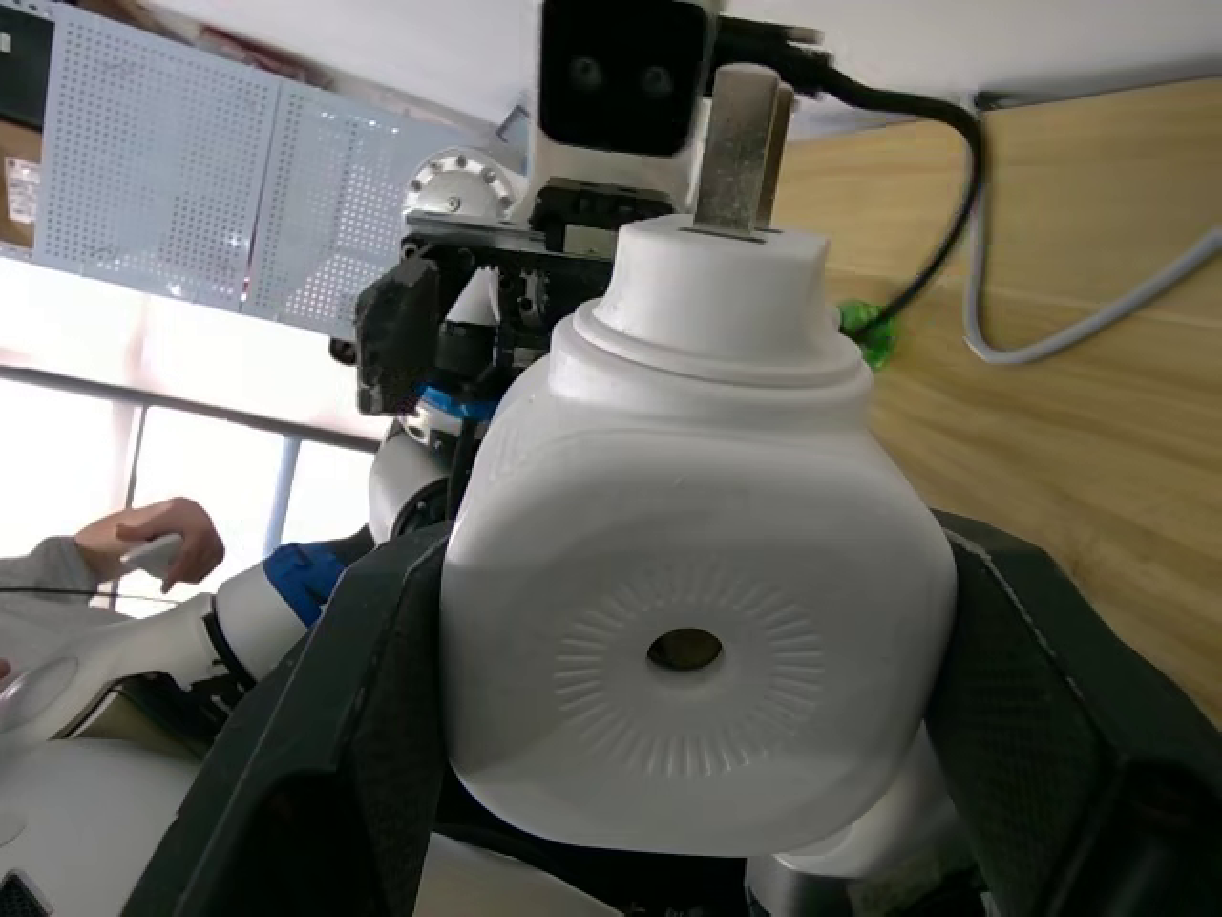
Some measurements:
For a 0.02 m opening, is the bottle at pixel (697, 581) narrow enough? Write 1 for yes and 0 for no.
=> 0
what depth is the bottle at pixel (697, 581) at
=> I'd say 0.077 m.
